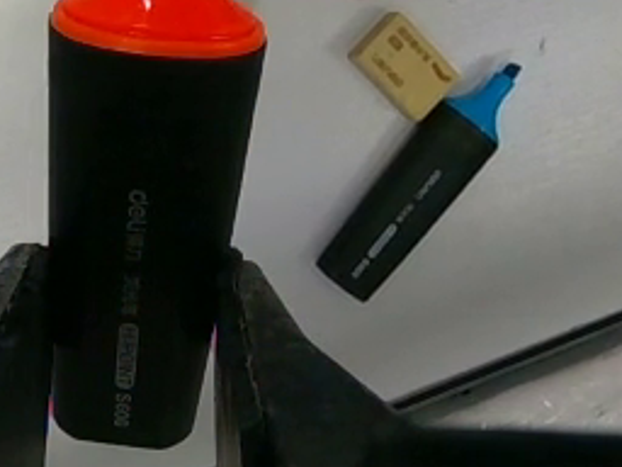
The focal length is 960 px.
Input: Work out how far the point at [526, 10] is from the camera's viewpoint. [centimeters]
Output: Roughly 35.1 cm from the viewpoint.
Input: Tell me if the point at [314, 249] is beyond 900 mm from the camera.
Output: no
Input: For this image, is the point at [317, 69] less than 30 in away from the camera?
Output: yes
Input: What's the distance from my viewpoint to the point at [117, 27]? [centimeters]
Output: It's about 11.3 cm away.
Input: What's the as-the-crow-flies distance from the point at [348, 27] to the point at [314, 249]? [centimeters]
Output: Estimated: 7.9 cm.
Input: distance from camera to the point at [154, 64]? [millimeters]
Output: Around 114 mm.
